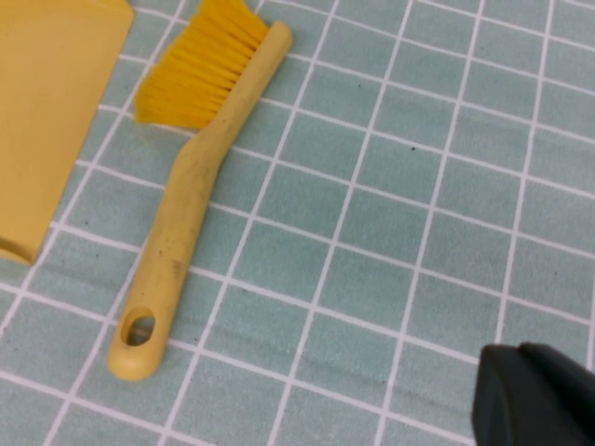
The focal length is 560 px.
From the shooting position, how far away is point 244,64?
34.7cm

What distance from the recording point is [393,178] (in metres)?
0.338

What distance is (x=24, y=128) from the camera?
1.093 feet

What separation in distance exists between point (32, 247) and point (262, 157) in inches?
5.37

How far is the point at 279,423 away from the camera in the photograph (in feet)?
0.901

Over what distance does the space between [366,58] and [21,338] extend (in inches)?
10.46

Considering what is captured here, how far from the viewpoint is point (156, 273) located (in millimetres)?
281

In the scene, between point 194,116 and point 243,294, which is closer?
point 243,294

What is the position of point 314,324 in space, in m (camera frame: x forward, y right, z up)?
(0.297, 0.010, -0.047)

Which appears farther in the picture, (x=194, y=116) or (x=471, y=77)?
(x=471, y=77)

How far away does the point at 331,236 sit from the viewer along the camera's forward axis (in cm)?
32.0

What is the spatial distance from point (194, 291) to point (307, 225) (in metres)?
0.073

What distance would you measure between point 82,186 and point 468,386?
0.773ft

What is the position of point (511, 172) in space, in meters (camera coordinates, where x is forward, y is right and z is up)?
(0.346, 0.132, 0.039)

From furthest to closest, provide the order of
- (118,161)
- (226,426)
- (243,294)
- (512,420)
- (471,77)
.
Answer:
(471,77)
(118,161)
(243,294)
(226,426)
(512,420)

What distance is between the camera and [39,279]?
0.296m

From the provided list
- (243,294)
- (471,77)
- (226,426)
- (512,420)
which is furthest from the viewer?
(471,77)

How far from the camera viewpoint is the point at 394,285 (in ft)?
1.017

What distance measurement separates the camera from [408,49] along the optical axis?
0.381 meters

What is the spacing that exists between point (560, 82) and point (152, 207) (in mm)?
278

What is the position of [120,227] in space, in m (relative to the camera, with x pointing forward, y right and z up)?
(0.312, -0.097, 0.005)

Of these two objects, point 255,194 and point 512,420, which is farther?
point 255,194

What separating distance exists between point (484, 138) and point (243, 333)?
19.4 centimetres
